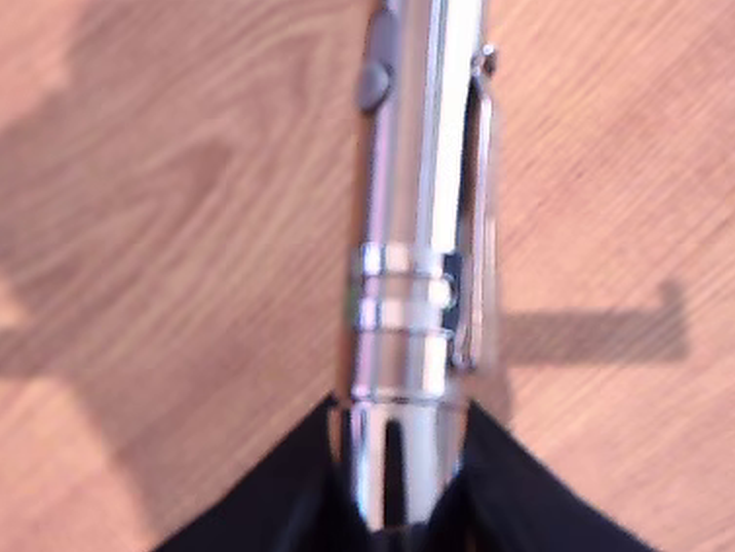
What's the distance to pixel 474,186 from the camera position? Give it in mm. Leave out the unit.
108

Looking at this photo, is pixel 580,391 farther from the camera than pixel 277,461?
Yes

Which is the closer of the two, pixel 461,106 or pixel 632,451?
pixel 461,106

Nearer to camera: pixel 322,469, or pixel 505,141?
pixel 322,469

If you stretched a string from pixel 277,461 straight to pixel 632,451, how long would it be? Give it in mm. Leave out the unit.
149

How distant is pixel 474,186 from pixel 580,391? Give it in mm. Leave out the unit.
138

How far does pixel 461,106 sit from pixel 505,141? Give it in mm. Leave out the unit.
133

